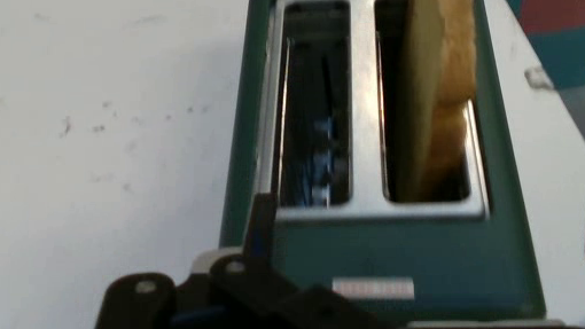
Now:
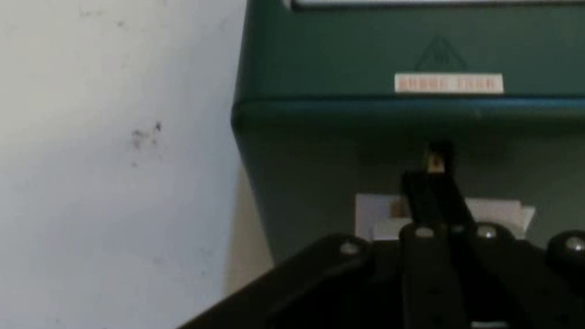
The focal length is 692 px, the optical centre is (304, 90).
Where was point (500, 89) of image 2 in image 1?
[411, 293]
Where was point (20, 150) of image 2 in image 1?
[38, 309]
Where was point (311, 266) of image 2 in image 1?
out of view
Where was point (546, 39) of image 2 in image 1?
[448, 249]
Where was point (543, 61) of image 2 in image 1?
[445, 268]
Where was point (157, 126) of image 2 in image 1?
hidden
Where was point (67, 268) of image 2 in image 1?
out of view
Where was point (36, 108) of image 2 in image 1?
[52, 269]
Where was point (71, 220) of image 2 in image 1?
out of view
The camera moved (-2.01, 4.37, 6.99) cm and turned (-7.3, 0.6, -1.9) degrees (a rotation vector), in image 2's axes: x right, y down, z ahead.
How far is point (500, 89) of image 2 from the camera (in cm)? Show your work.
Match in image 1: (411, 293)
Lens distortion: small
With the camera's turn undone = (411, 293) rotated by (7.3, -0.6, 1.9) degrees = (395, 203)
Disparity in y = 203 - 89 = 114 px
Pixels from centre = 203 - 90 = 113 px
Depth = (focal length * move down - pixels from centre * move ahead) / disparity = (692 * 4.37 - 113 * 6.99) / 114 = (3024.04 - 789.87) / 114 = 2234.17 / 114 = 19.6 cm
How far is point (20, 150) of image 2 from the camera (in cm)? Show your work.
Match in image 1: (38, 309)
Lens distortion: small
With the camera's turn undone = (38, 309) rotated by (7.3, -0.6, 1.9) degrees = (32, 207)
Disparity in y = 207 - 150 = 57 px
Pixels from centre = 207 - 90 = 117 px
Depth = (focal length * move down - pixels from centre * move ahead) / disparity = (692 * 4.37 - 117 * 6.99) / 57 = (3024.04 - 817.83) / 57 = 2206.21 / 57 = 38.7 cm
